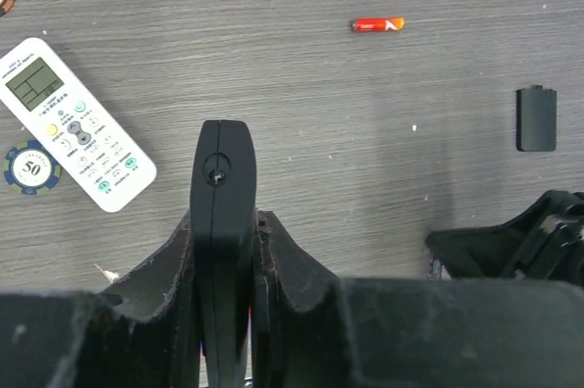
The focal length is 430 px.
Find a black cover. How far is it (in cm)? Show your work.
Pixel: (536, 118)
Opposite edges: (536, 85), (536, 151)
Span in pixels = 151 - 85 = 66 px
True span ≈ 6.0 cm
Depth = focal length * true span / span in pixels = 430 * 6.0 / 66 = 39.1 cm
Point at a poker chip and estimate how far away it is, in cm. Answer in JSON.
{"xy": [31, 168], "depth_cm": 31.4}
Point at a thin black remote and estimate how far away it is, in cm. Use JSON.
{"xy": [222, 160], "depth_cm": 9.4}
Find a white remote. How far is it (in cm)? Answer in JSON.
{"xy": [70, 124], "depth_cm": 30.0}
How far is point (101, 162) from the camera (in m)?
0.30
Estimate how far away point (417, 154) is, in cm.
37.2
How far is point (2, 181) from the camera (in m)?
0.31
